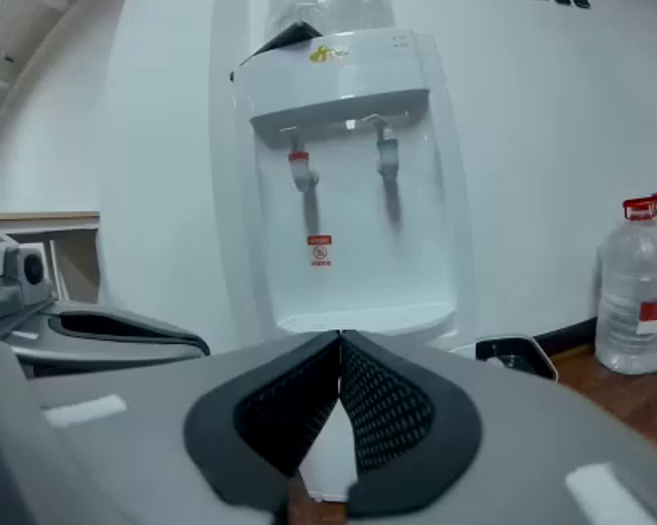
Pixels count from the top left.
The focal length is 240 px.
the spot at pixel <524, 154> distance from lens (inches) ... 20.2
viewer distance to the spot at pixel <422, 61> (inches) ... 8.7
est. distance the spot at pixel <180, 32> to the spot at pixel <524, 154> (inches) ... 42.7
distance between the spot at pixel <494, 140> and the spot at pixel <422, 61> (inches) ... 18.2
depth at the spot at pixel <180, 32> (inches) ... 17.9
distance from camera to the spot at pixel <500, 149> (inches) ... 20.6
